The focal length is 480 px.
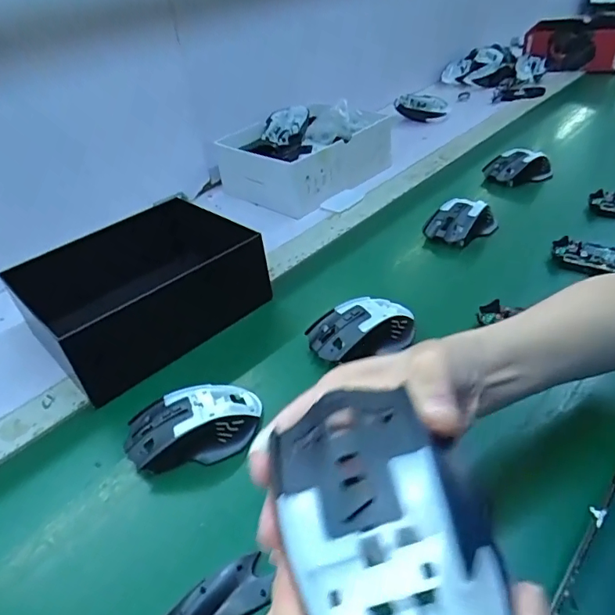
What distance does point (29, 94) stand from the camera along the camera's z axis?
0.733 meters

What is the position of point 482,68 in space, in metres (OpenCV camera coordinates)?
(0.430, -0.587, 1.185)

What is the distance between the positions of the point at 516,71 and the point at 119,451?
117.7 centimetres

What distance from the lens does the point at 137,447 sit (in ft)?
1.323

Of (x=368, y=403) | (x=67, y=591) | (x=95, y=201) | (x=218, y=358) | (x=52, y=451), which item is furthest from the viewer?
(x=95, y=201)

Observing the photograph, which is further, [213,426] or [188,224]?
[188,224]

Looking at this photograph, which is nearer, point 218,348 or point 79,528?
point 79,528

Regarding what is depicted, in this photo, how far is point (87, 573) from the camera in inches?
14.13

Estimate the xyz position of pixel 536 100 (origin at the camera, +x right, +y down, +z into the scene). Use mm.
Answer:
(492, -444, 1036)

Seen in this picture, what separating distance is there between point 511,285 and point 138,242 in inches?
18.62

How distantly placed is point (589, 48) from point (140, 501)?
132.2cm

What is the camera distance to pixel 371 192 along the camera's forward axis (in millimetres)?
769

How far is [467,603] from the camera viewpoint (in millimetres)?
135

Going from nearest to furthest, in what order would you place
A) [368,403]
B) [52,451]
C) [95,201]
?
[368,403]
[52,451]
[95,201]

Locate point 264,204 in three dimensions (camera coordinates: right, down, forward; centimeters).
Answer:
(-7.0, -16.8, 78.6)

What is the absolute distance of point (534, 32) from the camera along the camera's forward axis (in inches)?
43.77

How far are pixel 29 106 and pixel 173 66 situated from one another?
23.1 cm

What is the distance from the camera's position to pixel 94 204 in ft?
2.684

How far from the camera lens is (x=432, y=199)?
75.1cm

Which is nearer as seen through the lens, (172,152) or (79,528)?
(79,528)

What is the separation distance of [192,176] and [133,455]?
57.7 cm

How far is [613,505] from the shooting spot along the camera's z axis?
0.347 meters

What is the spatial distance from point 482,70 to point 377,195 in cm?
64.9
